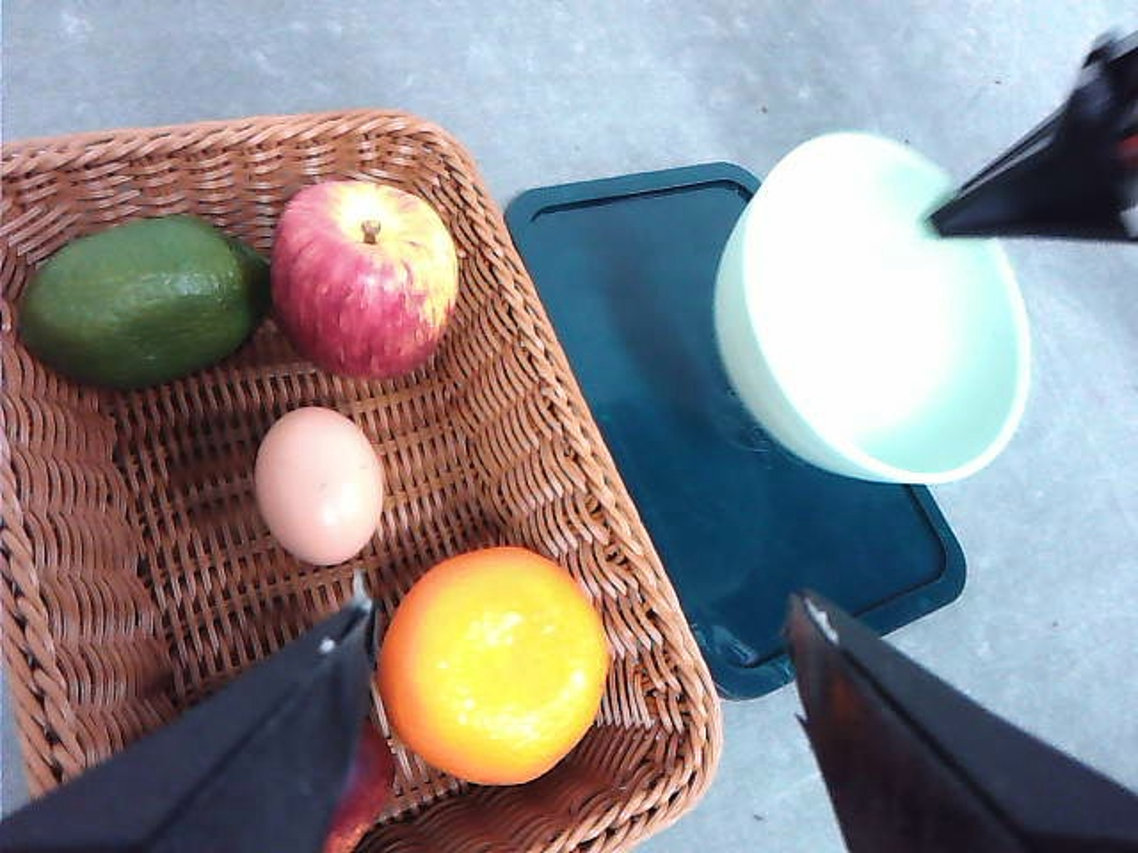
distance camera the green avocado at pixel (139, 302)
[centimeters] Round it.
approximately 28 centimeters
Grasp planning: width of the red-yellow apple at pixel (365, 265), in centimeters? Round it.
approximately 7 centimeters
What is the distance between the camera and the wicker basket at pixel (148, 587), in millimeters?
approximately 292 millimeters
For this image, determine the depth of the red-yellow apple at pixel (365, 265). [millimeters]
approximately 290 millimeters
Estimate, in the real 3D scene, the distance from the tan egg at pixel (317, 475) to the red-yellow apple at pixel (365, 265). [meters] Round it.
approximately 0.08 meters
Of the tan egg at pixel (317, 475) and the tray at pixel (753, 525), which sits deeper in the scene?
the tray
